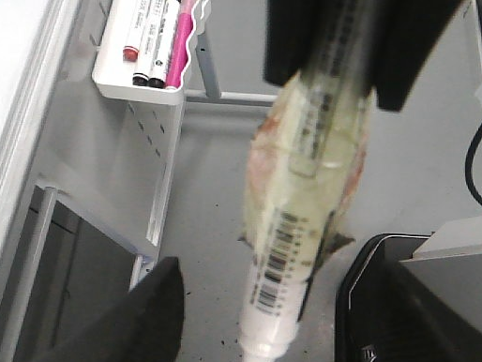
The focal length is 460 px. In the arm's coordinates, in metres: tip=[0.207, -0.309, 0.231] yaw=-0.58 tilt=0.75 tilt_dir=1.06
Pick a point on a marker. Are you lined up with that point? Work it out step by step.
Marker: pixel (290, 272)
Spot straight below the gripper: (279, 291)
Error right in the picture: about 0.003 m
Error up in the picture: about 0.002 m
Picture right, in the arm's axes = (cos(yaw), sin(yaw)) = (cos(-0.58), sin(-0.58)) = (0.836, -0.548)
Picture up, in the arm's axes = (-sin(yaw), cos(yaw)) = (0.548, 0.836)
Move = error right * picture right + error up * picture up = 0.003 * (0.836, -0.548) + 0.002 * (0.548, 0.836) = (0.004, 0.000) m
Target = tip + move = (0.207, -0.309) + (0.004, 0.000) = (0.211, -0.309) m
Distance to move = sqrt(0.004^2 + 0.000^2) = 0.004 m
Lined up (within 0.02 m)? 0.004 < 0.02, so yes
